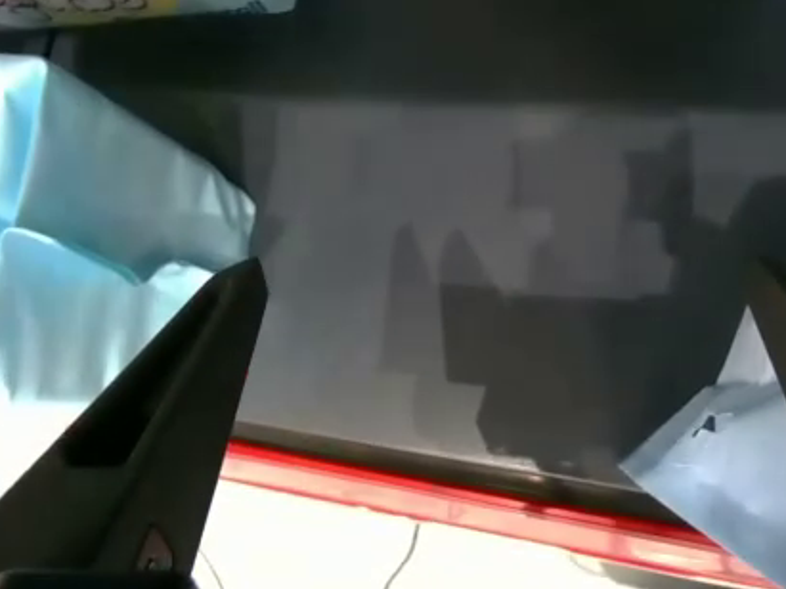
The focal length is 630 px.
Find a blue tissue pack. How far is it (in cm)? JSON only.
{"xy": [35, 209], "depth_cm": 16.1}
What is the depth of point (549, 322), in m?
0.222
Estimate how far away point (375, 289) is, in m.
0.237
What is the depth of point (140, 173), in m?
0.194
